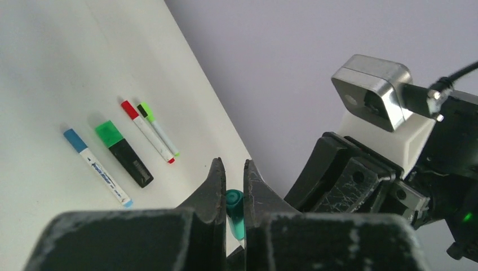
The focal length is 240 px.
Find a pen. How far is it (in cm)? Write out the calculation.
Position in the image: (70, 135)
Edge pixels: (67, 130), (130, 206)
Apparent size = √((130 − 67)² + (206 − 130)²) = 99 px
Actual size ≈ 12.3 cm
Depth = focal length × actual size / apparent size = 240 × 12.3 / 99 = 29.8 cm
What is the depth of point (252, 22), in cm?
59.6
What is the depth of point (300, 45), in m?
0.560
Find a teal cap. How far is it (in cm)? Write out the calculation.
Position in the image: (110, 135)
Edge pixels: (102, 124), (115, 143)
Apparent size = √((115 − 102)² + (143 − 124)²) = 23 px
Actual size ≈ 3.2 cm
Depth = focal length × actual size / apparent size = 240 × 3.2 / 23 = 33.4 cm
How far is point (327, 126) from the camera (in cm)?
57.6
